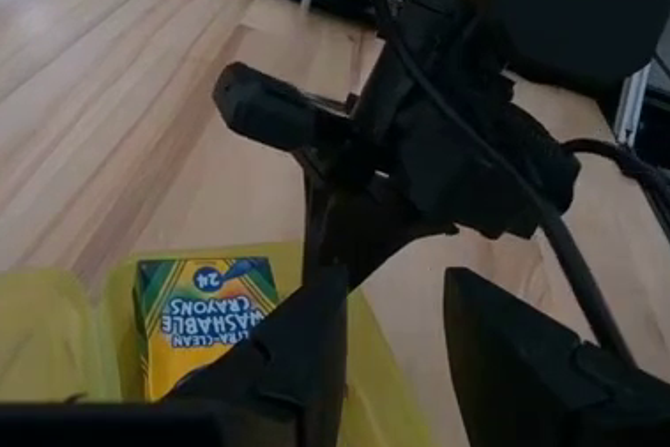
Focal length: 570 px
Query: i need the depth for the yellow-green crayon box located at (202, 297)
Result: 11.6 inches
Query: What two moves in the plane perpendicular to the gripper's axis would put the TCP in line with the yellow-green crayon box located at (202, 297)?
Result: left: 3.4 inches, then down: 3.7 inches
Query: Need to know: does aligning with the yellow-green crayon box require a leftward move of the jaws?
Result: yes
